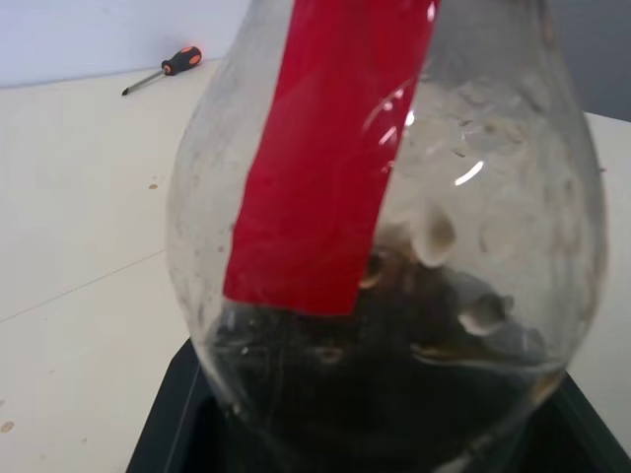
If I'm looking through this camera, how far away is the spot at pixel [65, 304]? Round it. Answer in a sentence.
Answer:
It's roughly 19 cm from the lens.
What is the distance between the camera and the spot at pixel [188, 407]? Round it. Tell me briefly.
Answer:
6 cm or so.
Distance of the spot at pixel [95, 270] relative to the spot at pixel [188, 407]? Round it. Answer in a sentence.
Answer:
I get 17 cm.
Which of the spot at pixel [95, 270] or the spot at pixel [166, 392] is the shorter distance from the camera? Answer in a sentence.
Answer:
The spot at pixel [166, 392] sits closer.
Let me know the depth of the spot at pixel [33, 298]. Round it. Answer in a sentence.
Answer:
The depth is 19 cm.
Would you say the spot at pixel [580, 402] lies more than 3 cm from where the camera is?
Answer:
yes
